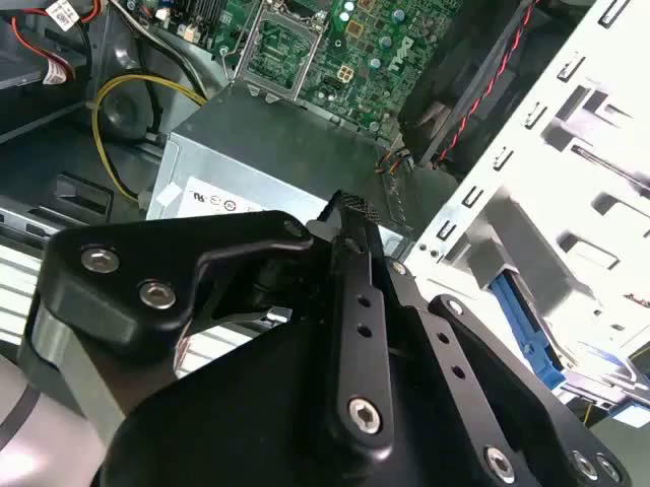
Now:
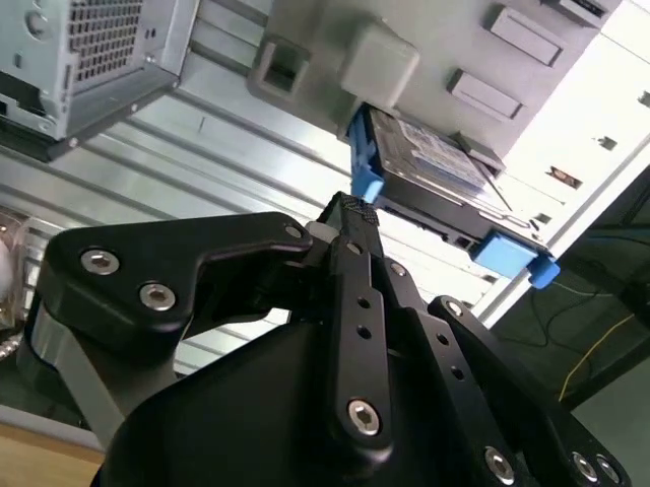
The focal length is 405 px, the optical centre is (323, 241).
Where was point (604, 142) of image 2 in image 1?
out of view
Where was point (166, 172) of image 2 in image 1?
hidden
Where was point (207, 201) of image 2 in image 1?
hidden
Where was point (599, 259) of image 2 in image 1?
hidden
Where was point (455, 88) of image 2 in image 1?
[572, 250]
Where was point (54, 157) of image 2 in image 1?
hidden
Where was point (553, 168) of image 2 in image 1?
[631, 294]
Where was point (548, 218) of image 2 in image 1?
[624, 327]
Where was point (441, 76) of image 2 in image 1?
[557, 239]
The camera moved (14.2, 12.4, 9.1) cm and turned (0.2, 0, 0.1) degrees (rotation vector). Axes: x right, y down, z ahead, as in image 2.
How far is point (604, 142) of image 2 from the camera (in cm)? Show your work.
Same point in image 1: out of view, so can't triangulate
Depth by eye ≈ 33.5 cm
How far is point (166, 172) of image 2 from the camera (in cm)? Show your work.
Same point in image 1: hidden, so can't triangulate
Depth by eye ≈ 36.7 cm
